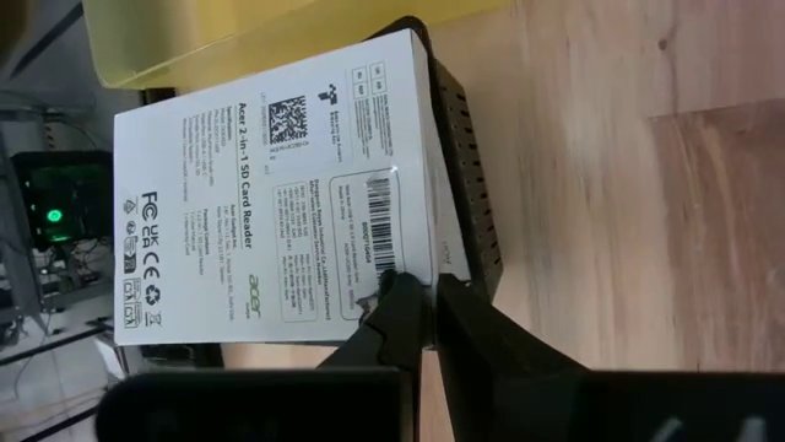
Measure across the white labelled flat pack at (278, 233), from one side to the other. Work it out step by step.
True size: about 8.4 cm
Edge pixels: (248, 78), (300, 341)
Apparent size = sqrt((300 - 248)^2 + (341 - 78)^2) = 268 px
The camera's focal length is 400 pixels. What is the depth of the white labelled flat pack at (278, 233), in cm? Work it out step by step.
Depth = focal length * true size / apparent size = 400 * 8.4 / 268 = 12.5 cm
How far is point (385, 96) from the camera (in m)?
0.11
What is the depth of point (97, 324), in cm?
251.7
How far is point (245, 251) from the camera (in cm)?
12.2
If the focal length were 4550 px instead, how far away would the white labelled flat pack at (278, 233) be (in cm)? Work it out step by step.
Depth = focal length * true size / apparent size = 4550 * 8.4 / 268 = 142.6 cm
